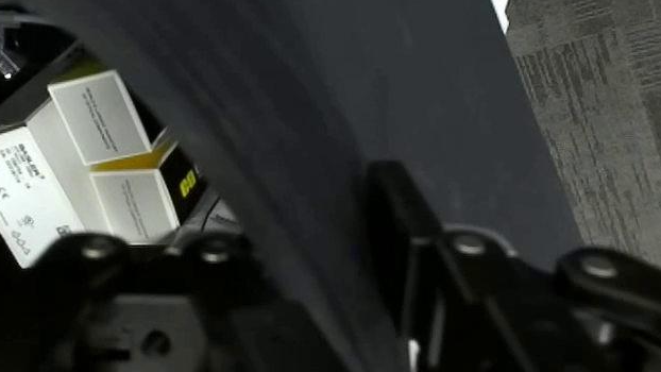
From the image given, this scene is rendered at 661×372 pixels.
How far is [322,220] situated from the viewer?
16.0 centimetres

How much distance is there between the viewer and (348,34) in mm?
200

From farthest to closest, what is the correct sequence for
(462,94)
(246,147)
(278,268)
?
(462,94) > (246,147) > (278,268)

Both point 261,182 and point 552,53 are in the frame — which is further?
point 552,53

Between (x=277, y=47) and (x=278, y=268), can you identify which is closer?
(x=278, y=268)

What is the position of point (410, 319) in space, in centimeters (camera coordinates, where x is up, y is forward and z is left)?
(-2.3, 14.3, -1.3)

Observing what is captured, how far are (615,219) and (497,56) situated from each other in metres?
1.36

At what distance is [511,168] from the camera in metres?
0.28

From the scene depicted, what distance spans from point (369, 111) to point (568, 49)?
1.29 meters

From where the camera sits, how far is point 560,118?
148.5 centimetres

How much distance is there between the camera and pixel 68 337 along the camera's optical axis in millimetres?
99

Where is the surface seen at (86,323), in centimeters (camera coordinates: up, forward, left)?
(-1.9, 10.4, 3.3)

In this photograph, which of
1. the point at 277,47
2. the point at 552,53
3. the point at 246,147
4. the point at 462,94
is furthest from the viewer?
the point at 552,53

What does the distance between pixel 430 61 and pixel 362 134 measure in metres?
0.06

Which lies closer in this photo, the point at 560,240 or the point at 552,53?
the point at 560,240

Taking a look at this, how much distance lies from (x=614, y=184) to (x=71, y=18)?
1515 mm

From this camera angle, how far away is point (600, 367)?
0.327 feet

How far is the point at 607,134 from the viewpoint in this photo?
4.861 ft

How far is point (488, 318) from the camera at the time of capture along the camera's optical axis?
0.11 m

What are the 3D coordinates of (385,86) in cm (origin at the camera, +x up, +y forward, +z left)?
(2.6, 21.0, -1.4)

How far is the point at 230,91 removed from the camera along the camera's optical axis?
5.89 inches

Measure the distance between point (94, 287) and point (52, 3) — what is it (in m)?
0.05

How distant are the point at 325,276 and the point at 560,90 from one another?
1.40m
